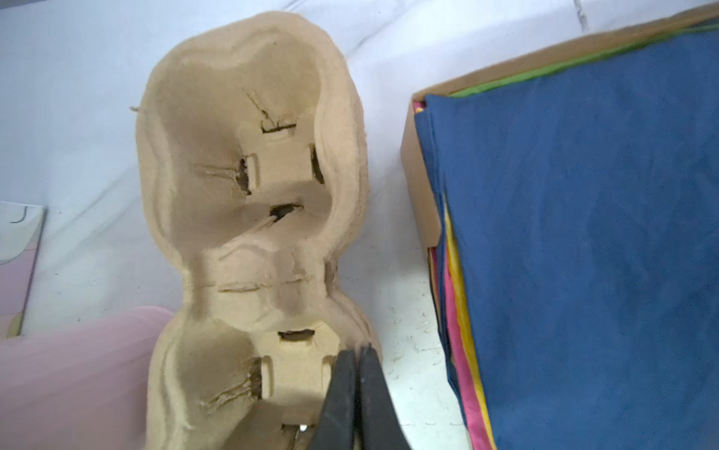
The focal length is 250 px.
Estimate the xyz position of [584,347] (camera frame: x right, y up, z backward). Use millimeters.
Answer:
(90, -46, -98)

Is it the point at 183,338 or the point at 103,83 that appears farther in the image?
the point at 103,83

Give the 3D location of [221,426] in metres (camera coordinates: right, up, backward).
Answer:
(-0.058, -0.083, -0.109)

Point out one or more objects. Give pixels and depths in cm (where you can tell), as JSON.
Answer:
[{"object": "cardboard box", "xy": [421, 187]}, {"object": "brown moulded-pulp two-cup carrier", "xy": [249, 156], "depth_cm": 13.2}, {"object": "navy blue paper napkin", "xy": [584, 234], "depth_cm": 10.3}]

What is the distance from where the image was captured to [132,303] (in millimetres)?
176

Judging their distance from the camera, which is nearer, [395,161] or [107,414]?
[107,414]

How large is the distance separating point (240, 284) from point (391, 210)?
0.10 meters

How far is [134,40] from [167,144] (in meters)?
0.18

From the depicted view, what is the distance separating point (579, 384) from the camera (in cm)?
9.7

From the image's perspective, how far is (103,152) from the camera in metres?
0.19

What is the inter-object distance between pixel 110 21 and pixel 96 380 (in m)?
0.26

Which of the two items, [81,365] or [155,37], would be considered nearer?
[81,365]

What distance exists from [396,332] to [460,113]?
120mm

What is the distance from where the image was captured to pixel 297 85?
4.41 inches

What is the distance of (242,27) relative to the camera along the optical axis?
0.319ft

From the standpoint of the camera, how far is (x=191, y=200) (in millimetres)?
111

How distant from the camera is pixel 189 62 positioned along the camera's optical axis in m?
0.10

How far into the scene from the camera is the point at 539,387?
0.319 feet
